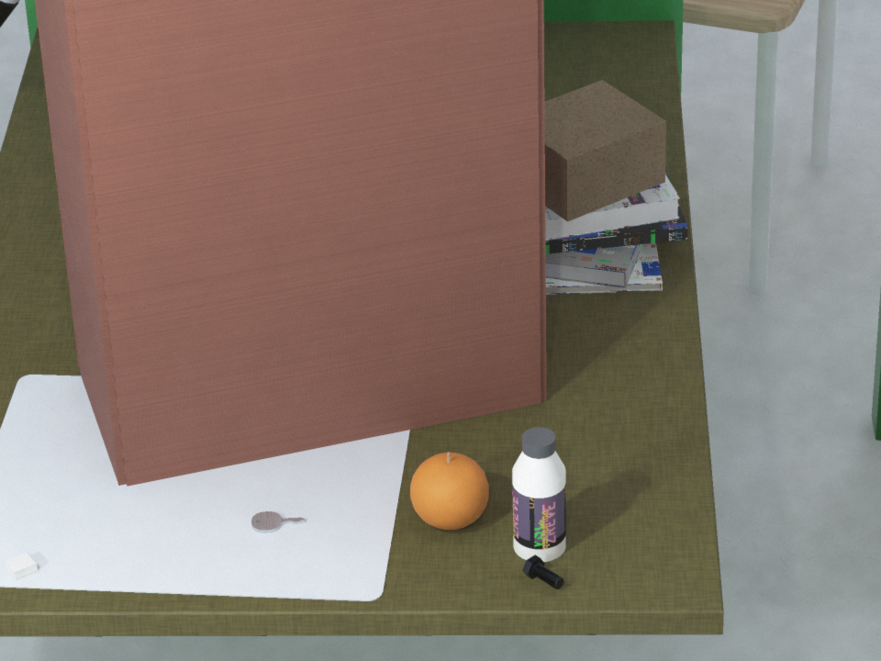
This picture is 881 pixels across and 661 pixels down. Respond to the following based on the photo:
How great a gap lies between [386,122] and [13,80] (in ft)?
7.546

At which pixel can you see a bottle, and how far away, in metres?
(539, 498), 2.589 metres

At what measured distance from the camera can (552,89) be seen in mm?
3341

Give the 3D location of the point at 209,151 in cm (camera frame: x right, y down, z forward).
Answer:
(-20.5, -15.8, 256.6)

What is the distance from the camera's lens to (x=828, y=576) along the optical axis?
3.680 meters

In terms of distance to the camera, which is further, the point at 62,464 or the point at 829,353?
the point at 829,353

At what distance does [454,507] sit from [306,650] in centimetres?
99.9

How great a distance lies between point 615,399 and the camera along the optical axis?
283.5cm

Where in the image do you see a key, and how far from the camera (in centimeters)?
[271,521], 268.2 centimeters

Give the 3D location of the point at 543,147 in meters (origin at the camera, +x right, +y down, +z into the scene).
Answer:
(0.095, -0.169, 2.672)

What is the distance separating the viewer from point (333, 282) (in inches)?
105.54

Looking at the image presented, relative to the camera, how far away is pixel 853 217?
14.364 feet

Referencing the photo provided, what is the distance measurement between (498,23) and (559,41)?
861 millimetres

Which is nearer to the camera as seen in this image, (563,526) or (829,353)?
(563,526)

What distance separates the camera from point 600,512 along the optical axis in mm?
2688

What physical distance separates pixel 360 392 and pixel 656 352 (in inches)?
12.90

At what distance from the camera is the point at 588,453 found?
9.066 ft

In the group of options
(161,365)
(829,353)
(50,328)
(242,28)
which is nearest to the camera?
(242,28)

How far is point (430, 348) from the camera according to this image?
275.5cm
